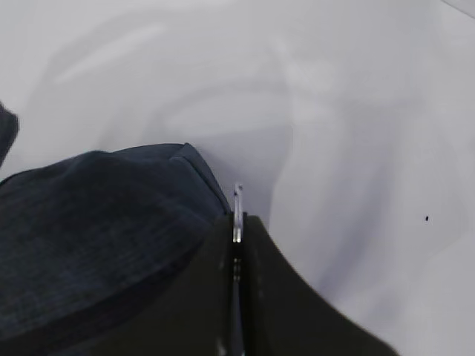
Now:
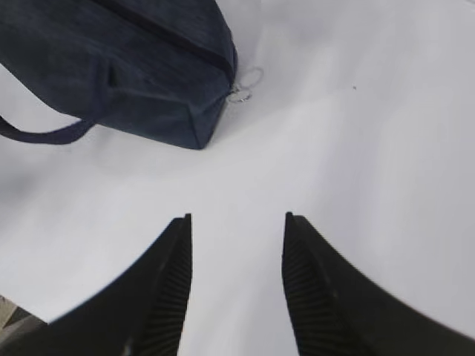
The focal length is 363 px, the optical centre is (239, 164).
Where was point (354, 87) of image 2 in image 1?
[422, 209]
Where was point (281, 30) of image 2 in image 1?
[313, 112]
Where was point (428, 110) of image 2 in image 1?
out of view
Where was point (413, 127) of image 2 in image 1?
out of view
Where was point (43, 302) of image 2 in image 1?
out of view
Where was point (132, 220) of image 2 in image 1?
out of view
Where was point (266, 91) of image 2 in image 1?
[288, 209]
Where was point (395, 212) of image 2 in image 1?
out of view
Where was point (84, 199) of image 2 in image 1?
out of view
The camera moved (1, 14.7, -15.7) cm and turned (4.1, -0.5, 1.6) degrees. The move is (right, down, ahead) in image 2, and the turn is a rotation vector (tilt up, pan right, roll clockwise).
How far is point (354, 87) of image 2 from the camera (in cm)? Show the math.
Match in image 1: (422, 209)
Lens distortion: small
With the camera's turn undone = (422, 209) rotated by (-4.1, 0.5, -1.6) degrees = (430, 231)
Parallax in y = 231 - 87 = 144 px
Pixels from centre = 231 - 164 = 67 px
Depth = (focal length · move down - pixels from centre · move ahead) / parallax = (363 · 14.7 - 67 · (-15.7)) / 144 = (5336.1 - (-1051.9)) / 144 = 6388 / 144 = 44.4 cm
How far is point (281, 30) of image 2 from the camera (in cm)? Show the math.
Match in image 1: (313, 112)
Lens distortion: small
With the camera's turn undone = (313, 112) rotated by (-4.1, 0.5, -1.6) degrees = (315, 136)
Parallax in y = 136 - 30 = 106 px
Pixels from centre = 136 - 164 = -28 px
Depth = (focal length · move down - pixels from centre · move ahead) / parallax = (363 · 14.7 - (-28) · (-15.7)) / 106 = (5336.1 - 439.6) / 106 = 4896.5 / 106 = 46.2 cm
